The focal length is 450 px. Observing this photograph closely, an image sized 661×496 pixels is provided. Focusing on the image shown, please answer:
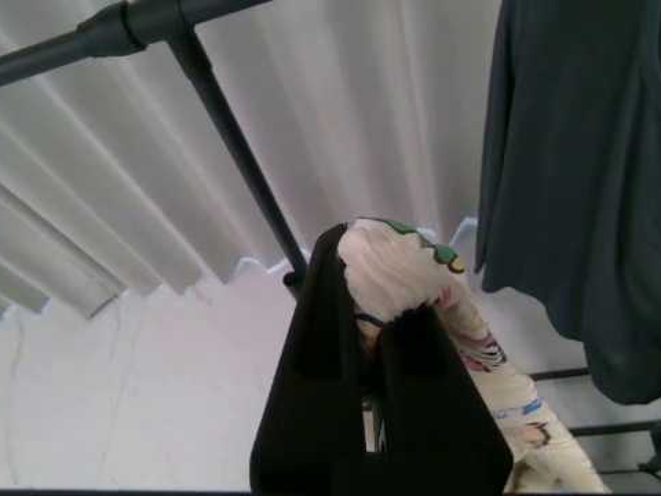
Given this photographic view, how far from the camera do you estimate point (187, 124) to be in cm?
109.2

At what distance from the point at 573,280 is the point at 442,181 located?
61.3cm

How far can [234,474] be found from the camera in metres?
1.187

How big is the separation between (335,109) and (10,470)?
1482mm

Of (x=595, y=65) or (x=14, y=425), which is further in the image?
(x=14, y=425)

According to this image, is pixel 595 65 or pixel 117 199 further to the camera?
pixel 117 199

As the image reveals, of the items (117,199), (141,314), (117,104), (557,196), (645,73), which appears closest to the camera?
(645,73)

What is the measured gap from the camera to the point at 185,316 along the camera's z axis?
5.002 feet

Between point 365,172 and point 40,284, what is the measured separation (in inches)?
45.47

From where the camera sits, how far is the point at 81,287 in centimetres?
156.6

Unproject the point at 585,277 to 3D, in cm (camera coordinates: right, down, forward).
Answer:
(37.8, 4.4, 67.3)

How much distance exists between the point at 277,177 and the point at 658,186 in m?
0.931

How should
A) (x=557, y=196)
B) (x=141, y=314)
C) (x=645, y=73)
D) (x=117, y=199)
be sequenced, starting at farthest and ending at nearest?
(x=141, y=314)
(x=117, y=199)
(x=557, y=196)
(x=645, y=73)

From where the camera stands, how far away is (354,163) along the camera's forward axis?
4.099 ft

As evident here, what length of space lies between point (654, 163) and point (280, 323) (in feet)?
3.698

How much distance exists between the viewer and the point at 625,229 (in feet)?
1.759

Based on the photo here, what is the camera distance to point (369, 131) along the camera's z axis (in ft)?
3.794

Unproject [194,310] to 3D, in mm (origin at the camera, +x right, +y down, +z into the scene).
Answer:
(-471, 218, 1530)

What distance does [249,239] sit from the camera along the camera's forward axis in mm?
1475

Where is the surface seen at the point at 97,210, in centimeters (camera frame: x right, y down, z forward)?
(-67.4, -10.9, 125.9)

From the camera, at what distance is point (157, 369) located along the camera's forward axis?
1.430 meters

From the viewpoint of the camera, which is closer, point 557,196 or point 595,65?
point 595,65

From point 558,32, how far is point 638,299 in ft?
1.122
